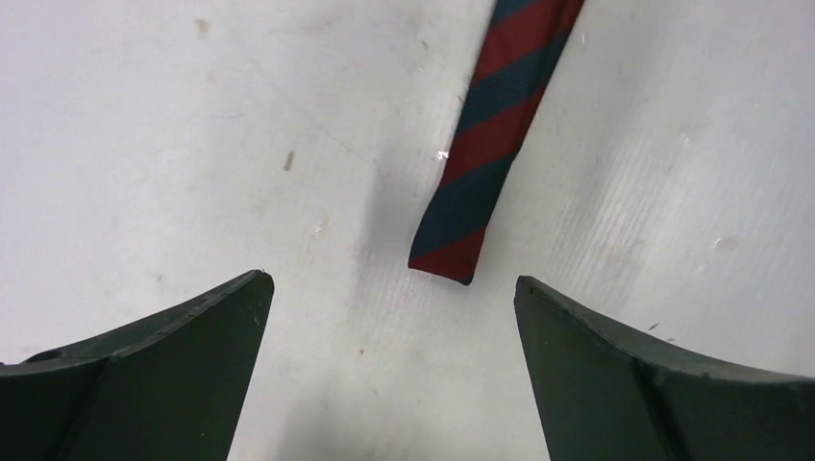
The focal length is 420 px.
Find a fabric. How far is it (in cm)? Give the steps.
Pixel: (530, 23)
Opposite edges: (460, 119), (521, 143)
Span in pixels = √((521 − 460)² + (143 − 119)²) = 66 px
Physical span ≈ 3.4 cm
Distance from the camera = focal length × physical span ÷ span in pixels = 420 × 3.4 ÷ 66 = 21.6 cm
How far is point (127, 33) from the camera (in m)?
0.241
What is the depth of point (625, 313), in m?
0.223
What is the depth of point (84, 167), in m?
0.264
